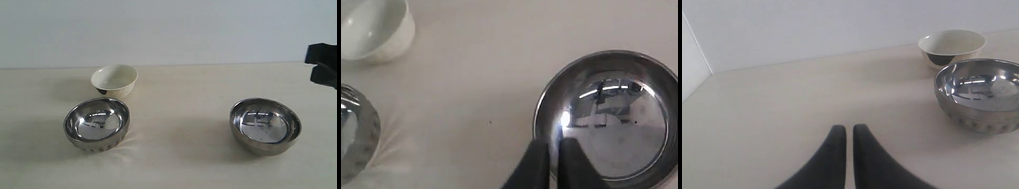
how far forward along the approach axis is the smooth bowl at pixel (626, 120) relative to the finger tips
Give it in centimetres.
19.8 centimetres
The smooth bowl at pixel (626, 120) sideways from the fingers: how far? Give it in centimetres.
Right: 7.3 centimetres
